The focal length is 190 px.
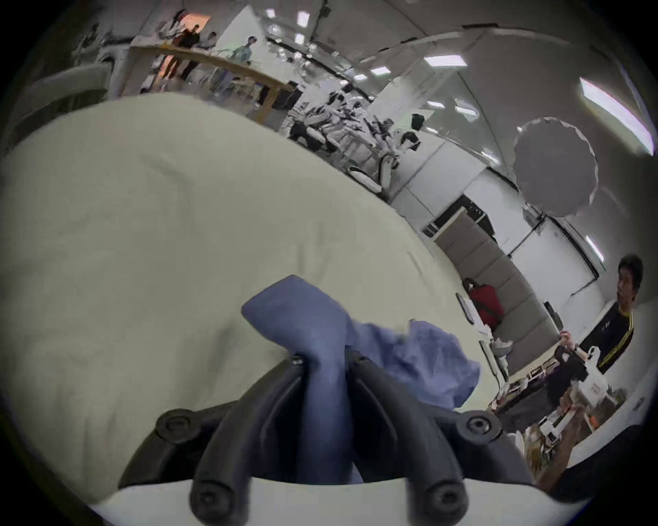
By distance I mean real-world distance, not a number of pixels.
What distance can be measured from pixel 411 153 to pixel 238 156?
3.979 meters

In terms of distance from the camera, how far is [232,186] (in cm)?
28.7

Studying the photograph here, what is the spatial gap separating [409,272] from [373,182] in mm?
2286

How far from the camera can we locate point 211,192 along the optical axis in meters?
0.246

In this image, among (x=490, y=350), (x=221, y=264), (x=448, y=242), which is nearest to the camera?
(x=221, y=264)

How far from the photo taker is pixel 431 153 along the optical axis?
2.872m

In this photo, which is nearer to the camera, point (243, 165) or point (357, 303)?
point (357, 303)

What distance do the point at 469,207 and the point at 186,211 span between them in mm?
4936

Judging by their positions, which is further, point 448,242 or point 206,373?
point 448,242

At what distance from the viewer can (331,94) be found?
2658mm

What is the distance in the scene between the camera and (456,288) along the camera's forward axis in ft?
2.750

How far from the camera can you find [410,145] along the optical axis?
2.058m

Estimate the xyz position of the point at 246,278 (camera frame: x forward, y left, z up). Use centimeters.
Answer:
(19.6, 8.8, -1.6)

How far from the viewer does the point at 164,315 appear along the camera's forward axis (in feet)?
0.384

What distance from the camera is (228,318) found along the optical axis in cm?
15.5

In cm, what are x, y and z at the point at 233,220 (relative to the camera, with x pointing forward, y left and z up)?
(24.0, 12.9, 5.9)

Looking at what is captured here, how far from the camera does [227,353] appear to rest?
13.5cm

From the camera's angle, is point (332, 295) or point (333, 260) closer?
point (332, 295)

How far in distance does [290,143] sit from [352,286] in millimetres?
806

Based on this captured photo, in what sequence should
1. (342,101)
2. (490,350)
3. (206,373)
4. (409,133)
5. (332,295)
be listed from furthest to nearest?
(342,101) → (409,133) → (490,350) → (332,295) → (206,373)

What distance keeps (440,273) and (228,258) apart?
0.879 metres

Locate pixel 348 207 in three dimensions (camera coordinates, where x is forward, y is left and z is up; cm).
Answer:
(57.7, -5.7, 17.1)

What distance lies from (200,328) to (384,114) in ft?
20.681
